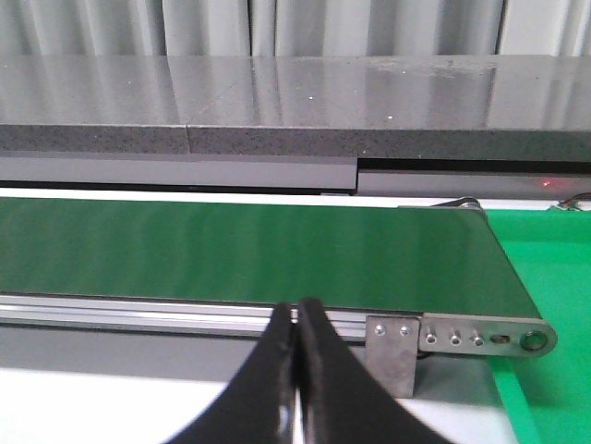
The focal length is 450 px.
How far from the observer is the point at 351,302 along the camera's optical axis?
30.0 centimetres

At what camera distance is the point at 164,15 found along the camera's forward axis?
3.767ft

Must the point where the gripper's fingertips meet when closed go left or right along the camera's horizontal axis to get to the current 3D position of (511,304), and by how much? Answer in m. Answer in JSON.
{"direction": "right", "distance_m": 0.137}

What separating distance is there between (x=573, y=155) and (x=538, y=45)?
65.1 cm

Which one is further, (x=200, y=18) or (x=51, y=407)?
(x=200, y=18)

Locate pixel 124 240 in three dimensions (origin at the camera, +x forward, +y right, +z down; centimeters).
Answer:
(37.9, -14.0, 2.4)

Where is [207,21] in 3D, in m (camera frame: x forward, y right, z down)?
(1.165, -0.217, -0.482)

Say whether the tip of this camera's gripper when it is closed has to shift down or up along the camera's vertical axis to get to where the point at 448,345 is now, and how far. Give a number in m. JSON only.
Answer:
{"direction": "down", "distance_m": 0.052}

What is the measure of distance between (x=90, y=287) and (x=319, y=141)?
33.9cm

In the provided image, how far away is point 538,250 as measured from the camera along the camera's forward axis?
474 mm

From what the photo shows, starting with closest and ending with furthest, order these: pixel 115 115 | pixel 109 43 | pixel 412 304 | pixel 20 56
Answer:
1. pixel 412 304
2. pixel 115 115
3. pixel 20 56
4. pixel 109 43

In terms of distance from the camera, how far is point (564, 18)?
1.023 meters

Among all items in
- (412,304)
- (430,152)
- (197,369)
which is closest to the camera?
(412,304)

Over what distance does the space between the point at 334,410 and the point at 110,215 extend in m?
0.393

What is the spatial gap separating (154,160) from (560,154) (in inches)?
20.10

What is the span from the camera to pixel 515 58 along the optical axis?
1025 mm

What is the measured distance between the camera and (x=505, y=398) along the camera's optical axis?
0.280 m

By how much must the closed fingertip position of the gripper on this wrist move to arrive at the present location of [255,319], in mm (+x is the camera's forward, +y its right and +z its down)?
(186, -28, 40)

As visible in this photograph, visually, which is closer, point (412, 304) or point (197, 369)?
point (412, 304)

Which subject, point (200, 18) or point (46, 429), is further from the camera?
point (200, 18)

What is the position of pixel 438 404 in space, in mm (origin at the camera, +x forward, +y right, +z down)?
(312, 99, 131)

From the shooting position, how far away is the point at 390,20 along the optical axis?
3.723 ft

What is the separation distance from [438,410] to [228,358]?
0.512ft

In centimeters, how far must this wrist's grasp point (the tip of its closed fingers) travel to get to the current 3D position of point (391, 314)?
18.9

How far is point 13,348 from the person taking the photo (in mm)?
367

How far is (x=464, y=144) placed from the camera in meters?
0.554

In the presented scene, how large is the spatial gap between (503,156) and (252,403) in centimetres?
55.9
